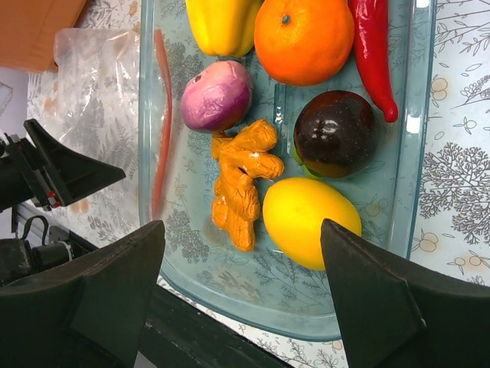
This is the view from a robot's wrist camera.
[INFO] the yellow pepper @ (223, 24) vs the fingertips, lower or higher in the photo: higher
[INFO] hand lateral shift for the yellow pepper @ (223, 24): 0.020 metres to the left
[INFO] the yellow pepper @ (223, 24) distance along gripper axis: 0.207 metres
